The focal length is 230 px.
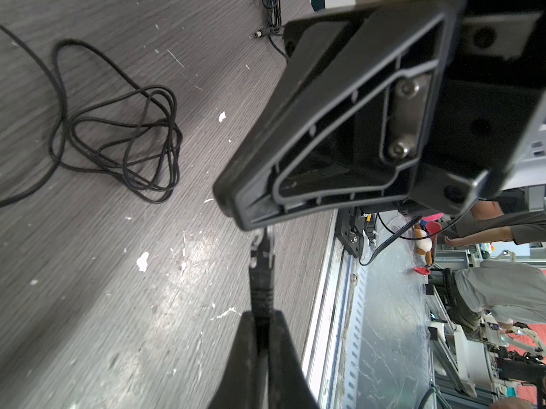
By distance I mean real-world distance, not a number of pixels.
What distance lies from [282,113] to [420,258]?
799 millimetres

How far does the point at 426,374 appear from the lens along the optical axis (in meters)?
0.562

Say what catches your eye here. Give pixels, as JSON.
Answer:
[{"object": "black cable", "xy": [261, 283]}, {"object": "plug", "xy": [263, 244]}]

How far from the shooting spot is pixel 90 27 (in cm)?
13.7

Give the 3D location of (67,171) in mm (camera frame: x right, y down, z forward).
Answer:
(-114, -17, 120)

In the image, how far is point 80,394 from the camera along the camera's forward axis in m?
0.113

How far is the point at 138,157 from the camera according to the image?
0.149 meters

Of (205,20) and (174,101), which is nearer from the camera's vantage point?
(174,101)

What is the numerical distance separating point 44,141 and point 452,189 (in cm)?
19.4

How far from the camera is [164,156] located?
0.164 m

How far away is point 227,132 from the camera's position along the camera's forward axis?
216mm

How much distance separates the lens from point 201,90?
0.654ft

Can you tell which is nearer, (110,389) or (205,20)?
(110,389)

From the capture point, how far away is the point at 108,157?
0.136 meters

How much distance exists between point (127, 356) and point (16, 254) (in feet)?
0.248

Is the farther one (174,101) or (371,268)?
(371,268)

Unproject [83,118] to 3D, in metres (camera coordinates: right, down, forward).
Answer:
(-0.112, -0.048, 0.127)

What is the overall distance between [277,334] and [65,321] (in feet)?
0.369
